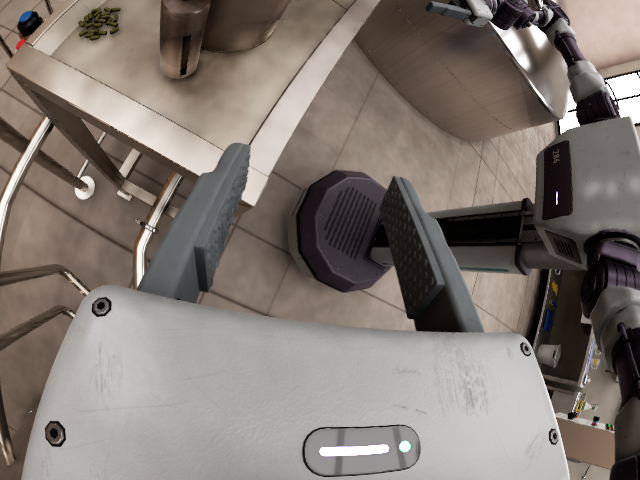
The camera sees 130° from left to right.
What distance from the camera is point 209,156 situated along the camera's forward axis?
10.78 inches

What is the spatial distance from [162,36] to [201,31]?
0.133 ft

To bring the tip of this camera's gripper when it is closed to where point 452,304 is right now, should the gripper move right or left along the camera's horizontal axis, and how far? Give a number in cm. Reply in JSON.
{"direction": "right", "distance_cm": 4.1}

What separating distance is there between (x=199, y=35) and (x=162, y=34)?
39mm

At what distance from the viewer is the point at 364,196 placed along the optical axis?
3.888 ft

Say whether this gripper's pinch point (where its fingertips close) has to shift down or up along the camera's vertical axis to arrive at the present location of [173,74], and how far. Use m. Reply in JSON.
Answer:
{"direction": "up", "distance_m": 0.158}

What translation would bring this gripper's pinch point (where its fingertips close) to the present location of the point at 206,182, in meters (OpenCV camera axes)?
(-0.040, 0.014, -0.049)

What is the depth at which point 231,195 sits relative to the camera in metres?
0.10

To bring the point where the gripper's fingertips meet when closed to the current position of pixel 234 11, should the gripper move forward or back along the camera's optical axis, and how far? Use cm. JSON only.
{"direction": "forward", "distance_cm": 8.1}

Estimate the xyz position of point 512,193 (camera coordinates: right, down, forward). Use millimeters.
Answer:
(1992, -481, 2419)

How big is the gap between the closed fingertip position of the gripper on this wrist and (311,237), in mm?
949

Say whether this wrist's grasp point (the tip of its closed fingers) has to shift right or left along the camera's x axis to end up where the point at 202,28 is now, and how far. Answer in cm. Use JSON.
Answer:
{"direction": "left", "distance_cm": 11.6}

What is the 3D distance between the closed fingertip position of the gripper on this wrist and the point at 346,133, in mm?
1431

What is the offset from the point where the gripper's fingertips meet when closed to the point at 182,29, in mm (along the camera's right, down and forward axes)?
(-127, -160, 46)

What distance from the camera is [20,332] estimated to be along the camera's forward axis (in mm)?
413

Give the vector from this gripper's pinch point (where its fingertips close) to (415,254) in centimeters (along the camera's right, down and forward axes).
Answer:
(3.6, 4.0, -4.0)

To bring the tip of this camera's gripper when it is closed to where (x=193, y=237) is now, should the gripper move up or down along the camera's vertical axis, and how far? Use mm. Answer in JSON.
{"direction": "down", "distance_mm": 34}

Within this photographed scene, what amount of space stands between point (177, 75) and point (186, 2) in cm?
10.8

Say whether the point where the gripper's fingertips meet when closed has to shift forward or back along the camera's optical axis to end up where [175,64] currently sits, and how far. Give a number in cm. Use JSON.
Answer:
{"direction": "forward", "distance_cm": 9.8}

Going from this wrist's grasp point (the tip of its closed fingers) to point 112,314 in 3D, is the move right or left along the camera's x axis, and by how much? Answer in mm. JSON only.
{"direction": "left", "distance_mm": 36}
